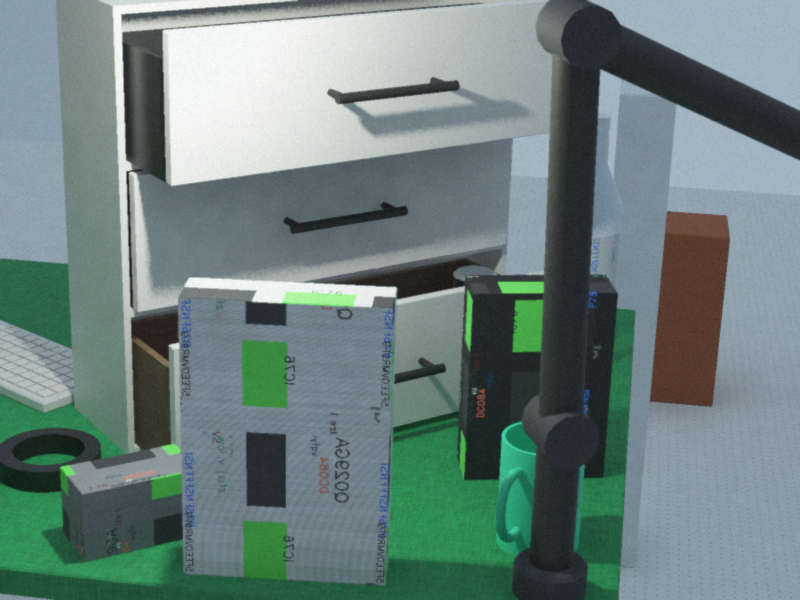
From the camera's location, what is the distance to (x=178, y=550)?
152.5cm

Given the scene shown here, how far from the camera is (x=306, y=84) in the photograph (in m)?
1.580

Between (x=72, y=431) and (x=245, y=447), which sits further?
(x=72, y=431)

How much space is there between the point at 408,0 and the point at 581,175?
682mm

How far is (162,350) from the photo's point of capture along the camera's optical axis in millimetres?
1767

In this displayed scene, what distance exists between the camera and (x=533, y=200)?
6.025 m

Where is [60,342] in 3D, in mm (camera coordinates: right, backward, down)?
(-438, -2024, 55)

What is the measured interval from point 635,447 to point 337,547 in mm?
1909

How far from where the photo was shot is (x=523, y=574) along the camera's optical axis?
4.716ft

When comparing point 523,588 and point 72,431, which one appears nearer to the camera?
point 523,588

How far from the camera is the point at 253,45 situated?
5.029 ft

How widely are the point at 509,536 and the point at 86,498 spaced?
1.323 ft

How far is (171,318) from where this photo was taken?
176.1 cm

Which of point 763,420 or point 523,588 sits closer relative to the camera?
point 523,588

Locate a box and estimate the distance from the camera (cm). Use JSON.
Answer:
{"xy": [123, 502], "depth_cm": 149.8}

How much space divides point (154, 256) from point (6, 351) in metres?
0.394

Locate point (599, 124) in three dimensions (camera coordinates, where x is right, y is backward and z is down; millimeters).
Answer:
(253, -1986, -222)

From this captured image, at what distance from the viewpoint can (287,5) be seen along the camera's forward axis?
182.9cm
